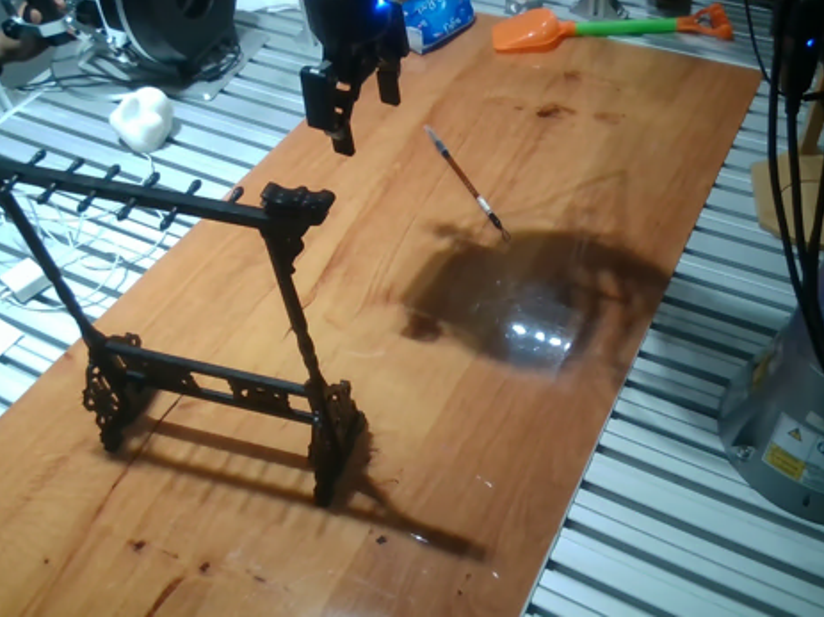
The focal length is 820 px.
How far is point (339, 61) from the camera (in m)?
0.737
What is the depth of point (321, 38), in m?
0.731
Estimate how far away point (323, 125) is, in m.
0.755
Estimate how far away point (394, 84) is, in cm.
84.0
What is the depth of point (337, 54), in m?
0.734
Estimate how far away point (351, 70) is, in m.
0.755
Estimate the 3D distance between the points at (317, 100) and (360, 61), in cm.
5.6
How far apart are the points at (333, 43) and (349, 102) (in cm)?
5.7
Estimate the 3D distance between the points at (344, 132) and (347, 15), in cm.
11.8
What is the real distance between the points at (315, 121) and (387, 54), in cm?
10.1
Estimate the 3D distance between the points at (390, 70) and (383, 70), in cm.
0.9
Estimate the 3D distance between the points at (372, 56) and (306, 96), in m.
0.083
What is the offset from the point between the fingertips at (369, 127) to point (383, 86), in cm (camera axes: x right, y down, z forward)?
1.3, -4.5, 1.2
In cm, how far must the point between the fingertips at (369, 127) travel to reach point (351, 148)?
4.9
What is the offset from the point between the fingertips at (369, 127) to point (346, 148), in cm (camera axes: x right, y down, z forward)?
-1.8, 2.9, -3.9
